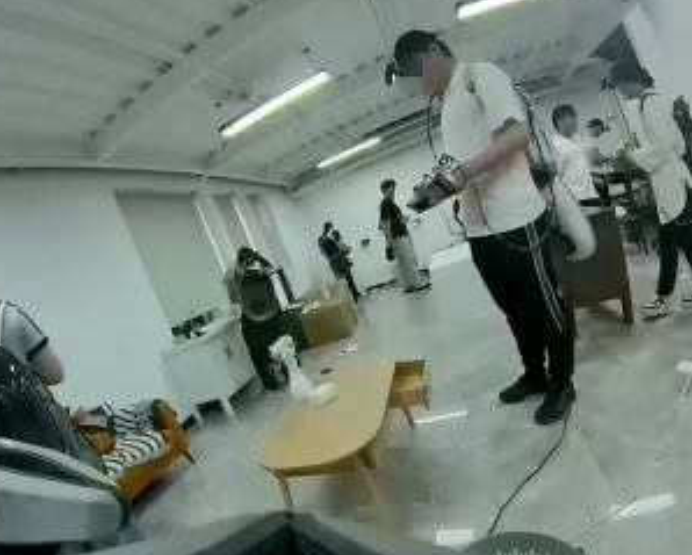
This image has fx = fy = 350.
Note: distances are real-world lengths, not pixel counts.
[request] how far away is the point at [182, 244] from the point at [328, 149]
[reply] 268 centimeters.
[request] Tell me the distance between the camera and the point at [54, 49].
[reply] 167 centimeters.
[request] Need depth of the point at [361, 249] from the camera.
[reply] 553 centimeters.
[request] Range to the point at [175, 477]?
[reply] 207 centimeters.
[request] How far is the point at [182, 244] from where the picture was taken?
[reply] 387 centimeters.
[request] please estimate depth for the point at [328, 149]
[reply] 534 centimeters.
